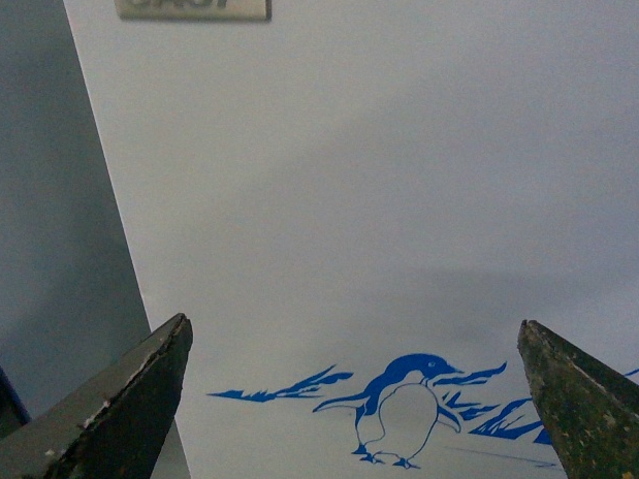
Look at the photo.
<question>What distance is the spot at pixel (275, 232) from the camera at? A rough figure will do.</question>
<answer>About 24cm.</answer>
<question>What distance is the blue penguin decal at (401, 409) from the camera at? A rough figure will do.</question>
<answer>About 29cm.</answer>
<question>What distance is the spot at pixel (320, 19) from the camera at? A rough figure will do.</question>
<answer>About 18cm.</answer>
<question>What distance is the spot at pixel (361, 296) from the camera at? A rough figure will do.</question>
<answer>About 25cm.</answer>
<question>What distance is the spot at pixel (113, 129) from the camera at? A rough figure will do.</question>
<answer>About 22cm.</answer>
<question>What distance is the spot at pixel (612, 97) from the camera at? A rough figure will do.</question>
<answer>About 18cm.</answer>
